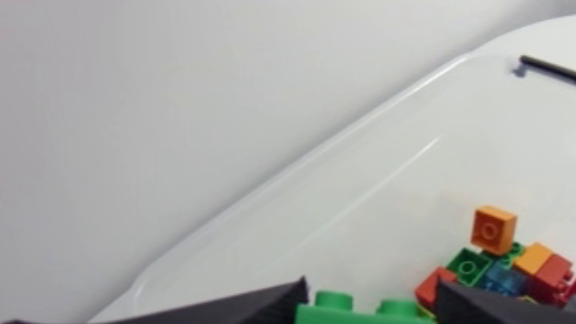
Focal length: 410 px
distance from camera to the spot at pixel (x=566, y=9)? about 0.753 meters
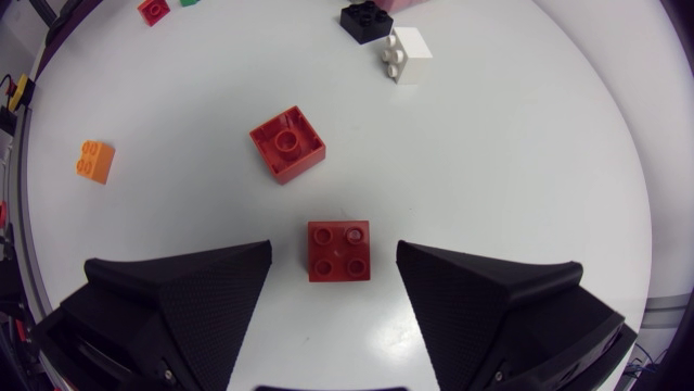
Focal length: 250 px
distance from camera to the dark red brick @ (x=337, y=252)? about 0.121 meters
